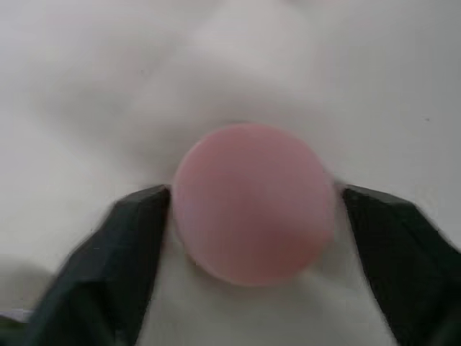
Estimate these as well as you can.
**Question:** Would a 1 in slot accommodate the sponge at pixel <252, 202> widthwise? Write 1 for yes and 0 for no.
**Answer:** 0

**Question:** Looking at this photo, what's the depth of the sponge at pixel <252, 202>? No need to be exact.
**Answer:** 3 in

